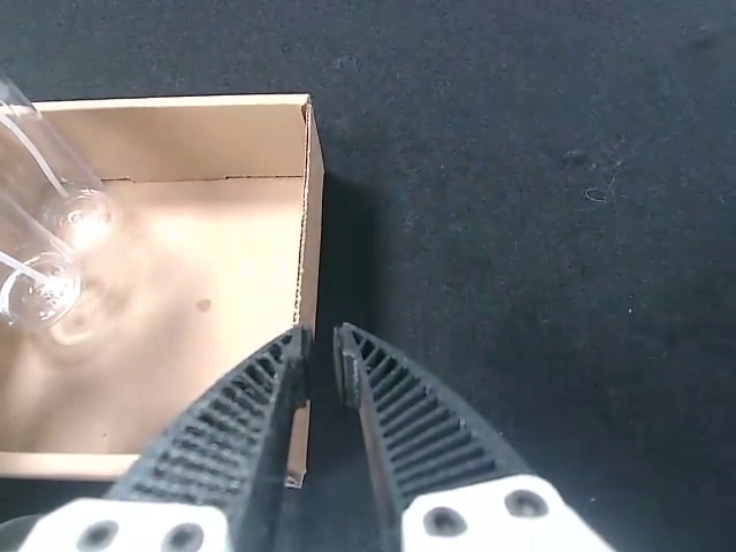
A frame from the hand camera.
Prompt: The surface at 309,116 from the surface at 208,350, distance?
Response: Roughly 10.8cm in a straight line.

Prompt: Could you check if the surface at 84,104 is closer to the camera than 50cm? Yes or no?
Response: yes

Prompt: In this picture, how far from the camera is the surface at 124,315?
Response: About 23.7cm.

